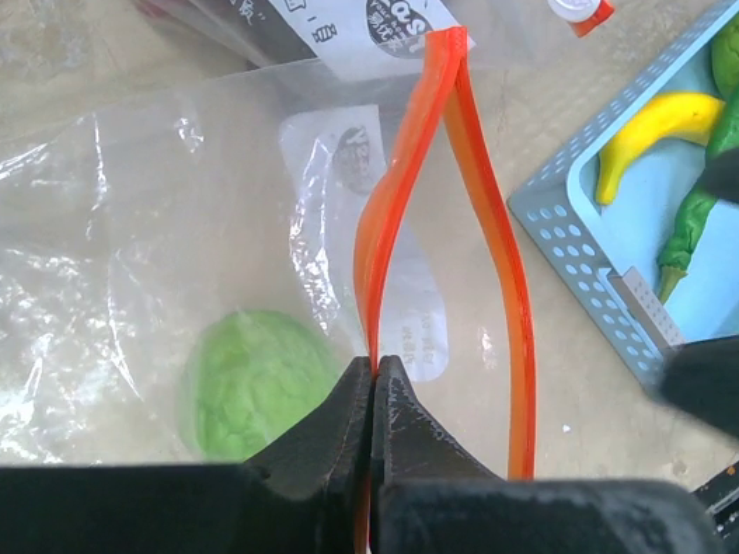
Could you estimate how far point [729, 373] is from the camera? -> It's about 8.8 cm away.
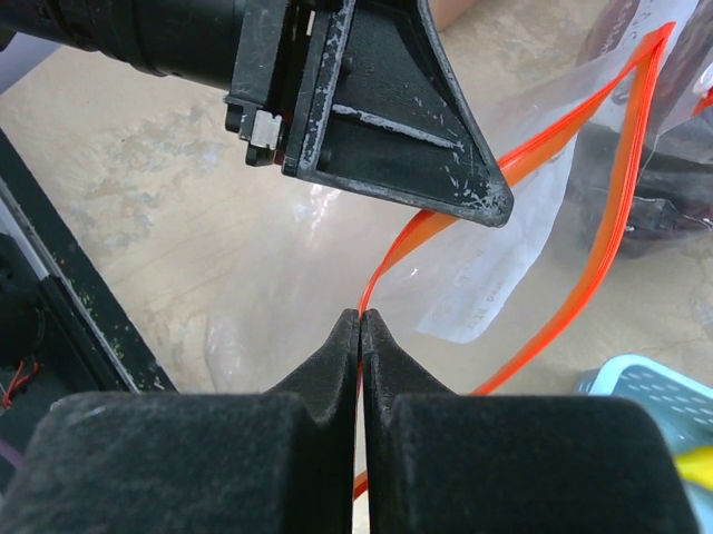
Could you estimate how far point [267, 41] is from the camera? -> It's about 11.4 cm away.
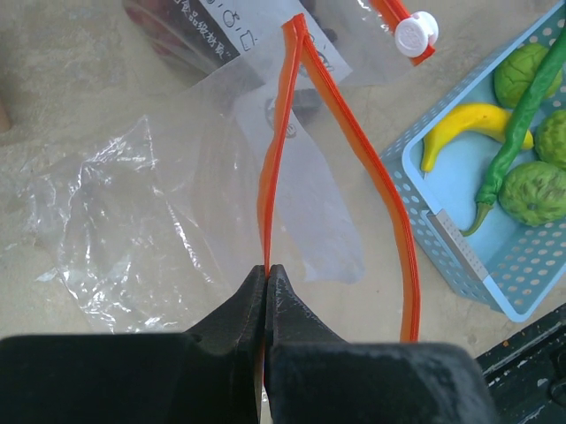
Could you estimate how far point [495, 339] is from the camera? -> It's about 42.3 cm away.
